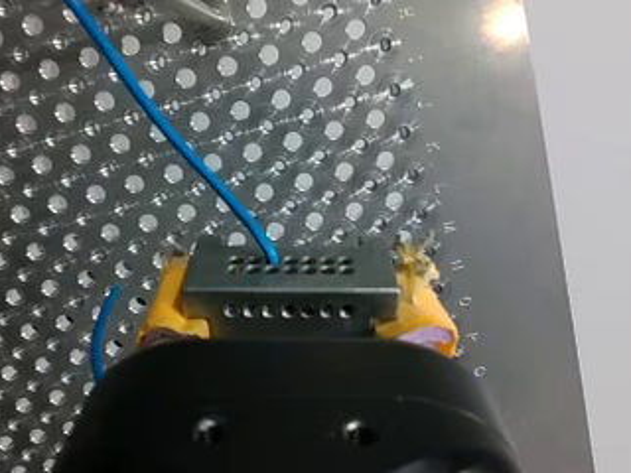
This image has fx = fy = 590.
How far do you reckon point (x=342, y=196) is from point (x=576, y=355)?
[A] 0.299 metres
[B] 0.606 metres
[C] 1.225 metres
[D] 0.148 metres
D
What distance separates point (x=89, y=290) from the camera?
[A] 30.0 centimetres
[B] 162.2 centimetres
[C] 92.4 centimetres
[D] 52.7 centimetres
A
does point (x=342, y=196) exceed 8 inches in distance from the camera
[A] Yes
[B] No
A
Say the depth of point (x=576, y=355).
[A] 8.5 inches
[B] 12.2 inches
B
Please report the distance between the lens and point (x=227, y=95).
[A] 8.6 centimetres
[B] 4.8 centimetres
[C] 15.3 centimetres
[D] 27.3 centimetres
D
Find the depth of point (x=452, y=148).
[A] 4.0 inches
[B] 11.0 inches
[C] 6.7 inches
B
